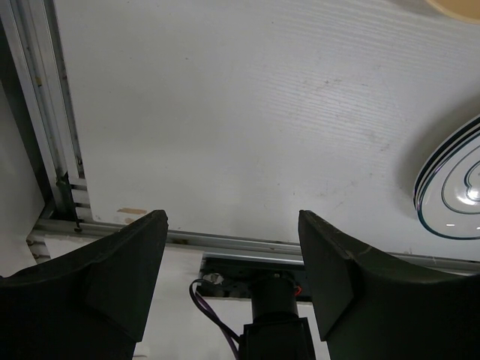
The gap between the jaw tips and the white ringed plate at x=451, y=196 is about 27.7 centimeters.
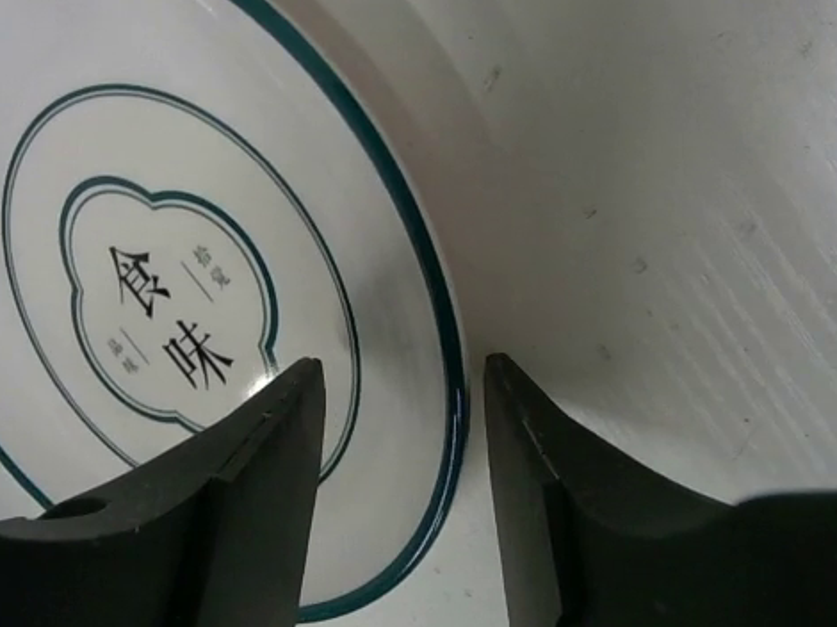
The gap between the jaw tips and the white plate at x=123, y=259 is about 8.2 centimeters.
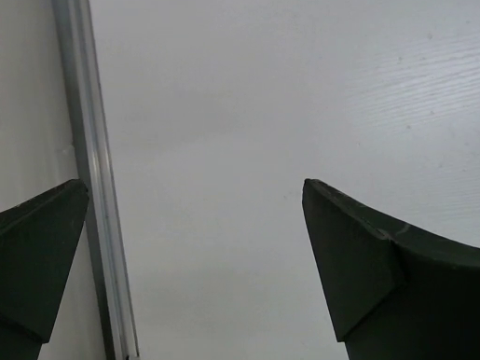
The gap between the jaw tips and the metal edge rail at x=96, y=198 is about 37.1 centimeters.
